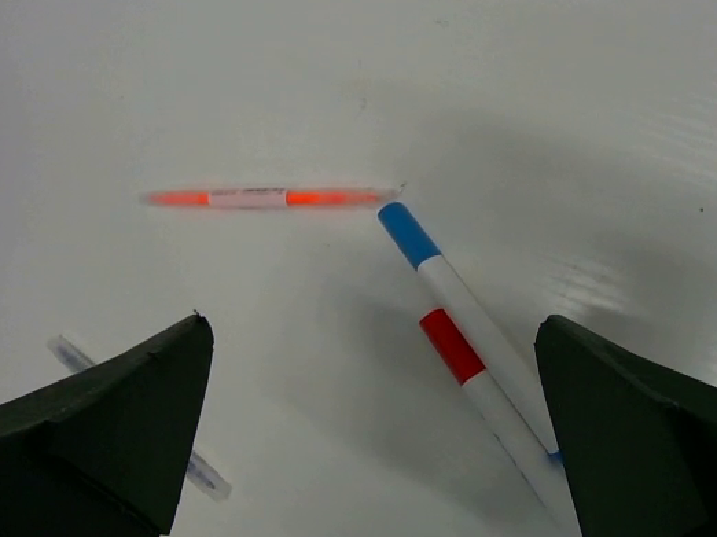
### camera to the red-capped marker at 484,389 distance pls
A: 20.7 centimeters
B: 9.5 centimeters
A

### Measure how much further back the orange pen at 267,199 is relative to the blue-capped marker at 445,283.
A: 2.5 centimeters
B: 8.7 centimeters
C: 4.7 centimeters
C

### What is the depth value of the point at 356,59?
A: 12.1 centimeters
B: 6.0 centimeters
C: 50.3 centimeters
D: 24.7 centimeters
D

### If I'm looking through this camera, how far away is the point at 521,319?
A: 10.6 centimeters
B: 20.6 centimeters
B

